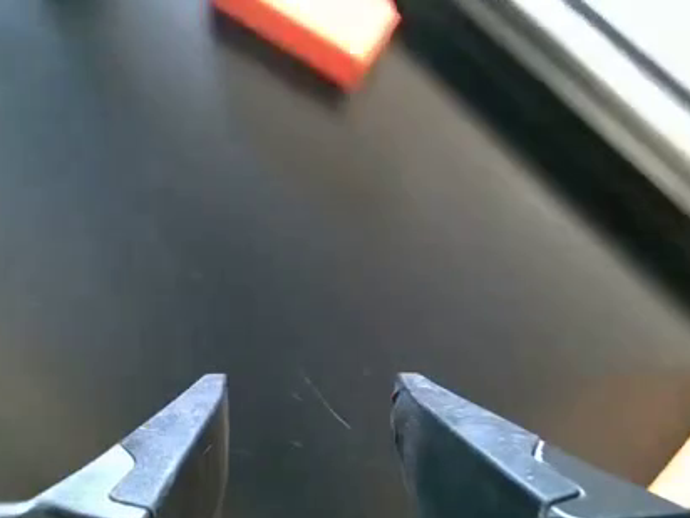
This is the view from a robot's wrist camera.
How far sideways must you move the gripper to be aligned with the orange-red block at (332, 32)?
Best guess: 0.4 in right.
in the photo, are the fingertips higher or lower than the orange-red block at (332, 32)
In the photo, the fingertips appear lower than the orange-red block at (332, 32).
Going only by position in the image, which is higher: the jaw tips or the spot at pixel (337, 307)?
In the image, the spot at pixel (337, 307) appears higher than the jaw tips.
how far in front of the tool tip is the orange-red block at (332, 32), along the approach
4.1 in in the pointing direction.
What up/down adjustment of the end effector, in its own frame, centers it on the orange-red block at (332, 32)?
Should be 3.0 in up.
